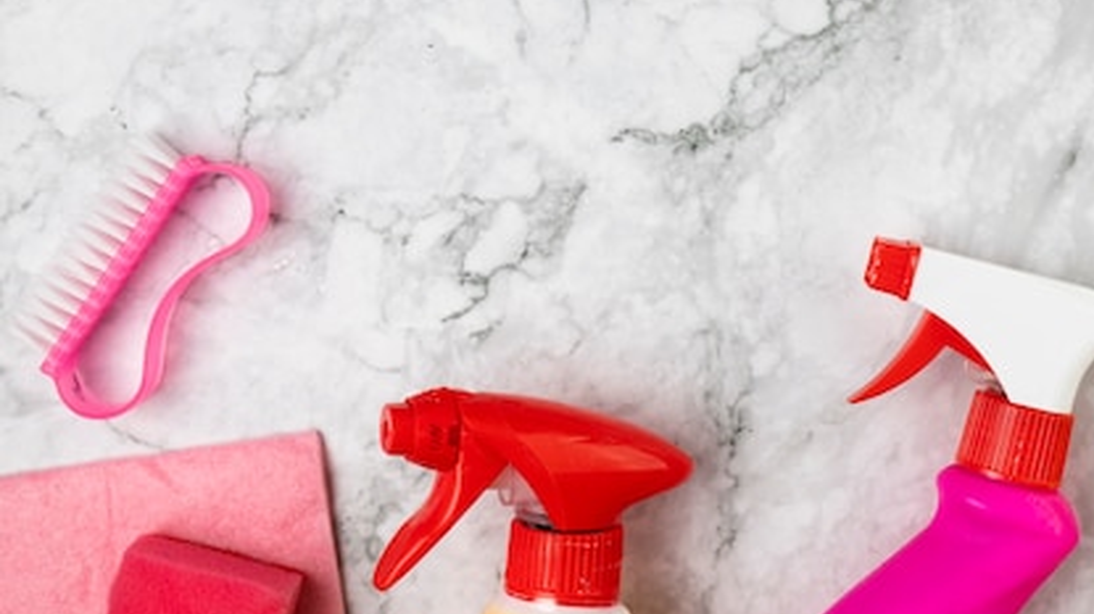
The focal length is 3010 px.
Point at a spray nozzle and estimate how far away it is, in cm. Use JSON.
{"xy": [547, 470], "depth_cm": 94.6}
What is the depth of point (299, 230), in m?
1.006
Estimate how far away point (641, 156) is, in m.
1.002
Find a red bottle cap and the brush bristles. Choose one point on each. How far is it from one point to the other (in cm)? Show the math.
Red bottle cap: at (1013, 441), depth ≈ 94.8 cm
Brush bristles: at (101, 256), depth ≈ 100.0 cm
Offset across the image ≈ 30.5 cm
Depth offset = 100.0 - 94.8 = 5.2 cm
Straight-line distance = √(offset across the image² + depth offset²) = √(30.5² + 5.2²) = 30.9 cm
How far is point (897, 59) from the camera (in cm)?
99.8
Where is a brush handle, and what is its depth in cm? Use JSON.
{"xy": [172, 296], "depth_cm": 99.6}
